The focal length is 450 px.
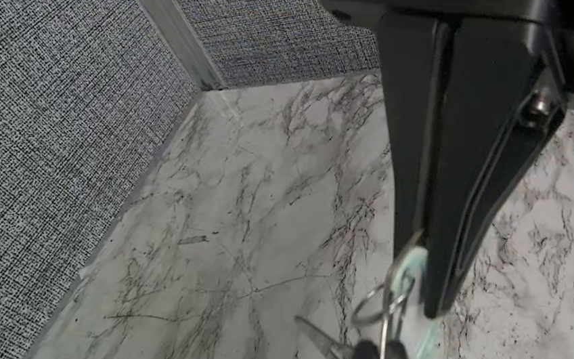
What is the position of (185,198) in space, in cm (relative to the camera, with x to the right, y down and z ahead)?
(-13.5, 2.0, 69.9)

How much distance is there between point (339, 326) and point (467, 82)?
39.7 centimetres

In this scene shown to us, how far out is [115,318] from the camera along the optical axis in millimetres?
614

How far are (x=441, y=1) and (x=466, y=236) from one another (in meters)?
0.062

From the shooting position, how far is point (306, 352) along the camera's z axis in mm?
475

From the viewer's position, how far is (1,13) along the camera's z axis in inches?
24.82

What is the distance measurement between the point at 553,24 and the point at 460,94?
2.9 cm

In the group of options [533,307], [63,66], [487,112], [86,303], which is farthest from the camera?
[63,66]

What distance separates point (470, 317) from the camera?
0.418 meters

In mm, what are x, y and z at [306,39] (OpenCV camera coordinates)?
(40, -231, 780)

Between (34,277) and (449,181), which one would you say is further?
(34,277)

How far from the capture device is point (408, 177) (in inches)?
4.94

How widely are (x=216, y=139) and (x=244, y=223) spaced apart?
0.191 meters

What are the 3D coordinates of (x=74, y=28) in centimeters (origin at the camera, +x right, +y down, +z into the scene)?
(-30.1, -21.3, 71.1)

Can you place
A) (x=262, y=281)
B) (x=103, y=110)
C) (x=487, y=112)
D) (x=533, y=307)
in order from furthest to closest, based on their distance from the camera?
(x=103, y=110)
(x=262, y=281)
(x=533, y=307)
(x=487, y=112)

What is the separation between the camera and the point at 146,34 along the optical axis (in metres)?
0.818

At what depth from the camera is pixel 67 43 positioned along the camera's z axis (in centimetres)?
70.6

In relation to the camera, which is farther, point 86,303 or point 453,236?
point 86,303

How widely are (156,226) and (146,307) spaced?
116mm

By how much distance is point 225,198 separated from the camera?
0.663 metres

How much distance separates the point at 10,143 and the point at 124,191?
6.49 inches

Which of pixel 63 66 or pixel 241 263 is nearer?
pixel 241 263

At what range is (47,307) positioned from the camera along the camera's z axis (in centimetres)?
69.2
